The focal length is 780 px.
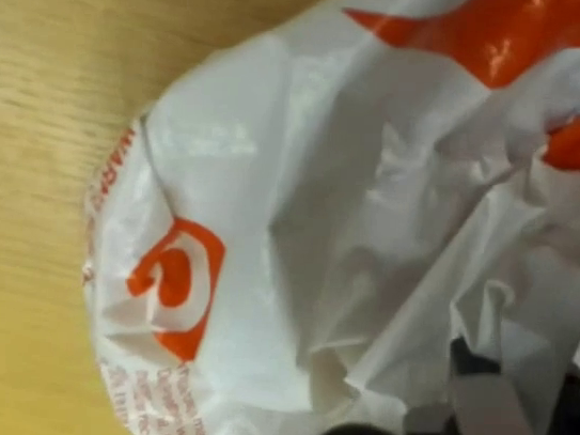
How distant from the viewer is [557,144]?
0.158m

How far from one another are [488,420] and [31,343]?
0.187 metres

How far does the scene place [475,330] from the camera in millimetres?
145

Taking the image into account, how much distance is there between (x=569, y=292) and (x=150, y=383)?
102 millimetres

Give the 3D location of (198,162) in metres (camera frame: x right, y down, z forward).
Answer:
(-0.018, -0.011, 0.164)

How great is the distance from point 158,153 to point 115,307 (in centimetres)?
4.1

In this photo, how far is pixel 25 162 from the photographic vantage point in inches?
8.82

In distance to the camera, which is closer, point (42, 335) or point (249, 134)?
point (249, 134)

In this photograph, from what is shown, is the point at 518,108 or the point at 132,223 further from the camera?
the point at 132,223

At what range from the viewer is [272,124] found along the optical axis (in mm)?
156

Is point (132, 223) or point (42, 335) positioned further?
point (42, 335)

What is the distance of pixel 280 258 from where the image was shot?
166 millimetres

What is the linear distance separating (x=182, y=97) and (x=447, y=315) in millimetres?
67

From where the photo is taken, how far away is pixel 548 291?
0.461 feet

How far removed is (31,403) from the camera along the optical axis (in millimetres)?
286

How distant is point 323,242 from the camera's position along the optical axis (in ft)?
0.543

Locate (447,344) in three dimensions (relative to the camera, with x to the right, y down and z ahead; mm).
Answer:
(31, 25, 149)

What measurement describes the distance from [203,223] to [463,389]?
0.218ft

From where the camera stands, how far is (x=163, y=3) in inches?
7.49

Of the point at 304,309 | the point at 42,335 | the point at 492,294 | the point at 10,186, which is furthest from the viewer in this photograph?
the point at 42,335

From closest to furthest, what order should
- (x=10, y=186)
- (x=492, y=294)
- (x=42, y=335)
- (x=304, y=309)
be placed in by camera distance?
(x=492, y=294) < (x=304, y=309) < (x=10, y=186) < (x=42, y=335)

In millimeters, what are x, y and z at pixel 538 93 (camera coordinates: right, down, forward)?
(49, -25, 153)
